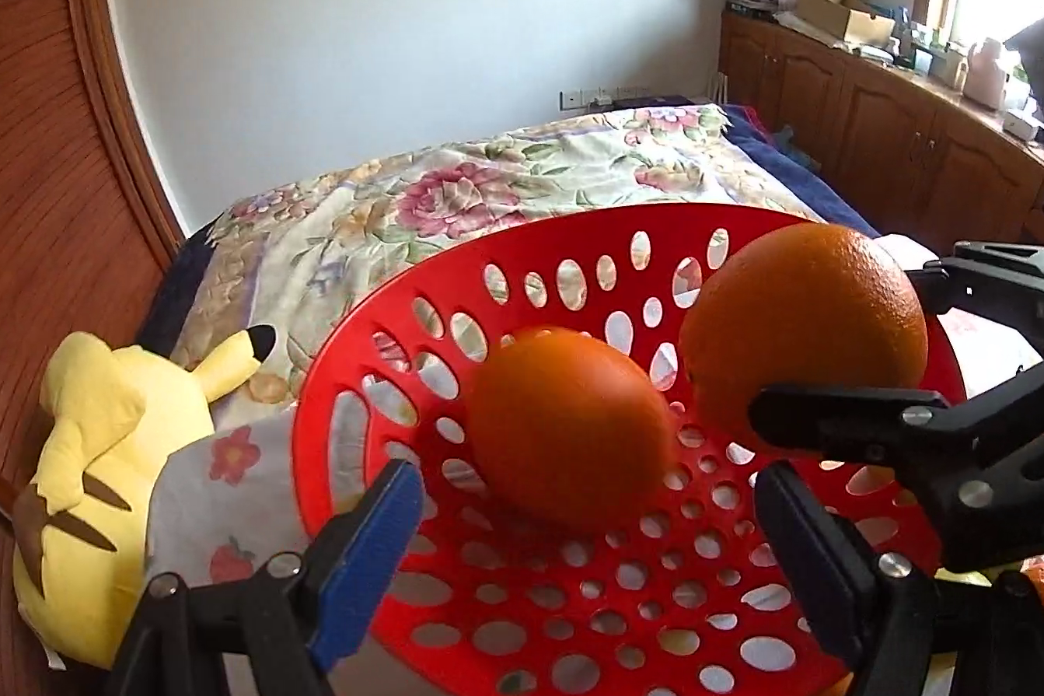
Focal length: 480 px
the red basket observed depth (mm) ... 144
the small orange at (570, 430) distance to camera (mm) ... 167
true width of the small orange at (570, 430) (mm) ... 82
